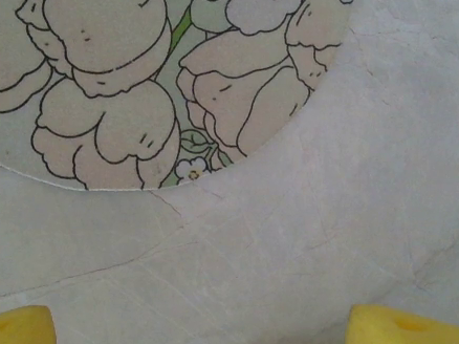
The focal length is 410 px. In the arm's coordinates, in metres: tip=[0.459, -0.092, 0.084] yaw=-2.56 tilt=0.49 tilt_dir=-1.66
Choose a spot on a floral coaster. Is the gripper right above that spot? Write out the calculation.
Floral coaster: at (109, 45)
Where the gripper would land: (146, 257)
Error right in the image ≈ -0.012 m
Error up in the image ≈ 0.074 m
Image right, in the arm's axes = (cos(yaw), sin(yaw)) = (cos(-2.56), sin(-2.56)) = (-0.836, -0.549)
Image up, in the arm's axes = (-sin(yaw), cos(yaw)) = (0.549, -0.836)
Move = error right · image right + error up · image up = -0.012 · (-0.836, -0.549) + 0.074 · (0.549, -0.836) = (0.051, -0.055) m
New position = tip + move = (0.459, -0.092) + (0.051, -0.055) = (0.510, -0.147) m
Distance to move = √(0.051² + (-0.055)²) = 0.075 m
Lined up (within 0.02 m)? 0.075 ≥ 0.02, so no
